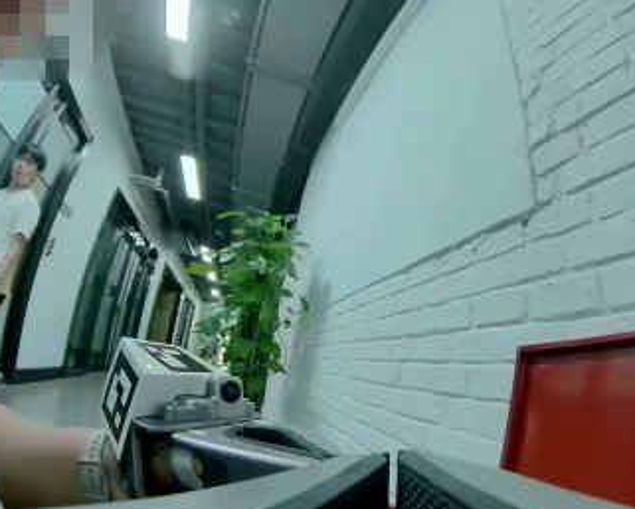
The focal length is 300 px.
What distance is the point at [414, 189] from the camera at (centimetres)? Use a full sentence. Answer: The image puts the point at [414, 189] at a depth of 88 cm.
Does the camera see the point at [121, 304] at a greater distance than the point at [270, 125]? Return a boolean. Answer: True
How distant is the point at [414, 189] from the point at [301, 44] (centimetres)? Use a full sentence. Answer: Taking depth into account, the point at [301, 44] and the point at [414, 189] are 249 cm apart.
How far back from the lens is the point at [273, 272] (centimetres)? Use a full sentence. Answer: The camera's distance to the point at [273, 272] comes out to 152 cm.
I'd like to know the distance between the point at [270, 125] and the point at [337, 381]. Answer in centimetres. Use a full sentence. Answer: From the point at [270, 125] to the point at [337, 381] it is 308 cm.
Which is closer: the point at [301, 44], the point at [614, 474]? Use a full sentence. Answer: Between the point at [301, 44] and the point at [614, 474], the one closer to the camera is the point at [614, 474].
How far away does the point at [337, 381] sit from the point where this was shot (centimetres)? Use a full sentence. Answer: From where the picture was taken, the point at [337, 381] is about 105 cm away.
